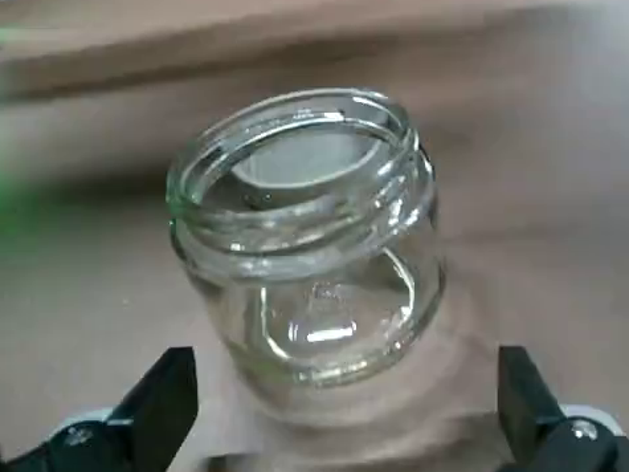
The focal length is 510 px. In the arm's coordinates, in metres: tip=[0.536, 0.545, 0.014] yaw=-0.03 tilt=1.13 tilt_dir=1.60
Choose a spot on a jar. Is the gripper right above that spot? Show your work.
Jar: pixel (346, 306)
Spot straight below the gripper: (351, 353)
Offset right in the picture ~ -0.001 m
Offset up in the picture ~ 0.014 m
Picture right, in the arm's axes = (cos(yaw), sin(yaw)) = (cos(-0.03), sin(-0.03)) = (1.000, -0.030)
Picture up, in the arm's axes = (-sin(yaw), cos(yaw)) = (0.030, 1.000)
Move = offset right * picture right + offset up * picture up = -0.001 * (1.000, -0.030) + 0.014 * (0.030, 1.000) = (-0.001, 0.014) m
Target = tip + move = (0.536, 0.545) + (-0.001, 0.014) = (0.535, 0.559) m
Distance to move = sqrt((-0.001)**2 + 0.014**2) = 0.014 m
Lined up (within 0.02 m)? 0.014 < 0.02, so yes
